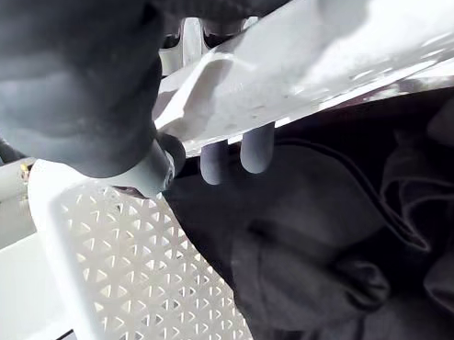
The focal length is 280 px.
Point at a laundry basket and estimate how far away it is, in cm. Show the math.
Location: (137, 288)
Edges: (58, 288), (187, 237)
Apparent size = sqrt((187 - 58)^2 + (288 - 237)^2) = 139 px
True size ≈ 9.2 cm
Distance = focal length * true size / apparent size = 280 * 9.2 / 139 = 18.5 cm
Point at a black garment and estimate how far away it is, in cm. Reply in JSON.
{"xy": [307, 284], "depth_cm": 17.5}
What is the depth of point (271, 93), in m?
0.091
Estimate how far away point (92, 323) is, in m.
0.161
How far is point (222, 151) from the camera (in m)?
0.157
